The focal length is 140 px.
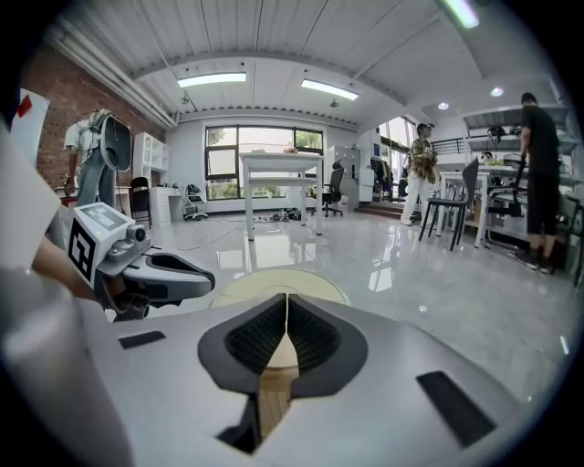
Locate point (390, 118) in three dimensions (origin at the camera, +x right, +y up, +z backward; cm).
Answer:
(271.0, 297.6, -259.6)

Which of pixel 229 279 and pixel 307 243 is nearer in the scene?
pixel 229 279

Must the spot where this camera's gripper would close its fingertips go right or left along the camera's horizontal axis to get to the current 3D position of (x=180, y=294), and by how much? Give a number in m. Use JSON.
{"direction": "left", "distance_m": 0.115}

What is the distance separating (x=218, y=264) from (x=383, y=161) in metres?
5.393

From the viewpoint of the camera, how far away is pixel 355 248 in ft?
3.349

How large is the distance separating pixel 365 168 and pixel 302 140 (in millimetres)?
2137

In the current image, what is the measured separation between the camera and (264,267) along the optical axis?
76.5 centimetres

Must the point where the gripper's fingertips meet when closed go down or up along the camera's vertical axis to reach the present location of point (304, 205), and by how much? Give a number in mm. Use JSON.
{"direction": "up", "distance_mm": 370}

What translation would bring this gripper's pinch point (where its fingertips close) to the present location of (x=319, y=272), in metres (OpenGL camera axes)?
(0.172, -0.177, -0.602)

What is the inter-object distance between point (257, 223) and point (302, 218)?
0.727 metres

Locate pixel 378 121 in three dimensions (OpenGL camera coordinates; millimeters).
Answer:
(2585, 3109, -2979)

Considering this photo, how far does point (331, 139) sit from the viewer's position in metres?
3.807

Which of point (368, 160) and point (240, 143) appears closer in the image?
point (240, 143)

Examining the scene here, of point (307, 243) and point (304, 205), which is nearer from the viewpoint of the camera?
point (307, 243)

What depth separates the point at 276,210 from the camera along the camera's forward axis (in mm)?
3900

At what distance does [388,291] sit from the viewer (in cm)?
50.3

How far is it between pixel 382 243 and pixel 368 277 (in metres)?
0.649

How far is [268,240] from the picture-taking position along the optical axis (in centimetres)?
127.0

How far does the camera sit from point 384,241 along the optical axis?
3.812 ft

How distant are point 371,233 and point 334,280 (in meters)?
1.129

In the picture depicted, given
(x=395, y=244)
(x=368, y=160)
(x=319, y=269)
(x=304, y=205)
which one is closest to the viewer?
(x=319, y=269)

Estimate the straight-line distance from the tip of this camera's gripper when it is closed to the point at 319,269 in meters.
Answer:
0.676

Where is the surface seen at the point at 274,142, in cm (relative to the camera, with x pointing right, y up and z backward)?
(-43.0, 256.4, -370.0)

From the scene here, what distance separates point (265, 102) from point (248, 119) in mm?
691

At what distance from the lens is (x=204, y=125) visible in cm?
295.2

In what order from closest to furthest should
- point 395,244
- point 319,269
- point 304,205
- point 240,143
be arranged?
point 319,269 → point 395,244 → point 304,205 → point 240,143

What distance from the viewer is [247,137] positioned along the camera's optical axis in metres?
3.489
